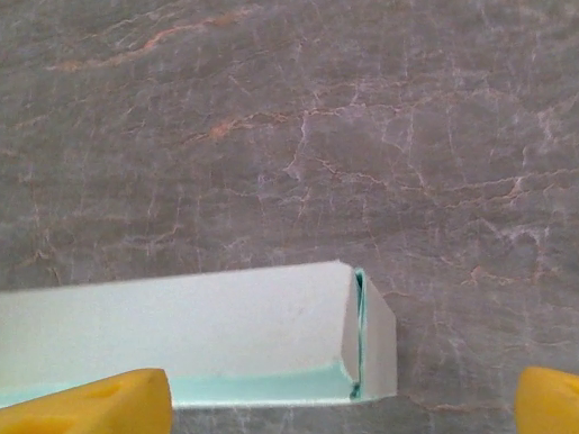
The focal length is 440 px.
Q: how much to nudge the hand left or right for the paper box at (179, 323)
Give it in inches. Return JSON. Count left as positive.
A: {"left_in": 2.1}
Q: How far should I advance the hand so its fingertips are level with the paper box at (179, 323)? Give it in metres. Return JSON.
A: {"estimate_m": 0.044}
